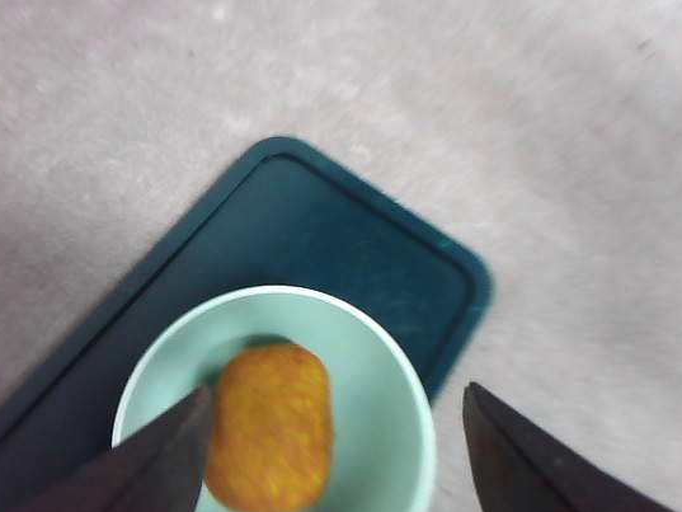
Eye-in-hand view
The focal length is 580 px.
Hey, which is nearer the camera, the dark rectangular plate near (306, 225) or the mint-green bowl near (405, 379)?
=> The mint-green bowl is the nearer one.
